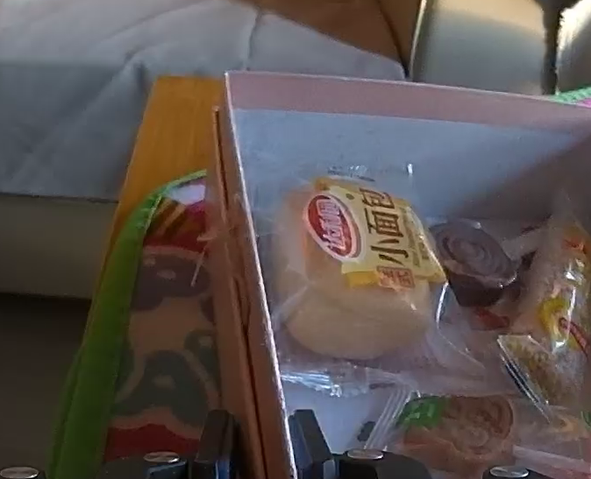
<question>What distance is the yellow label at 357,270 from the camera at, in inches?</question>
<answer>approx. 8.2 inches</answer>
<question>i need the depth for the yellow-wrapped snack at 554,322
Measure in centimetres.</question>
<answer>approx. 22.2 centimetres</answer>
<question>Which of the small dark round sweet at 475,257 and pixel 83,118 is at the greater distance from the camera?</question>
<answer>pixel 83,118</answer>
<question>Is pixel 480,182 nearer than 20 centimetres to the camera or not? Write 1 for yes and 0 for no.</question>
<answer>0</answer>
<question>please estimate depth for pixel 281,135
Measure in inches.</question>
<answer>approx. 9.8 inches</answer>
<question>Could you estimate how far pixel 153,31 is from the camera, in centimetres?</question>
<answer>approx. 67.0 centimetres</answer>
